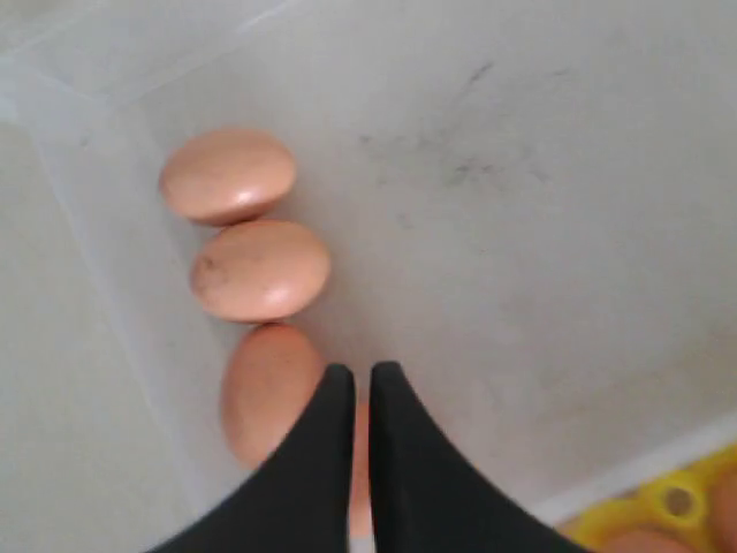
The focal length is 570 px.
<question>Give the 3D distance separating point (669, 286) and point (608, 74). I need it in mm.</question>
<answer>100</answer>
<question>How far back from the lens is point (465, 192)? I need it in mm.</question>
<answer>261</answer>
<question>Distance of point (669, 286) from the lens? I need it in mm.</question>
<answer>245</answer>
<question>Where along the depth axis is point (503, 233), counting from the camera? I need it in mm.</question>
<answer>256</answer>
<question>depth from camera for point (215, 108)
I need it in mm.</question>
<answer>280</answer>
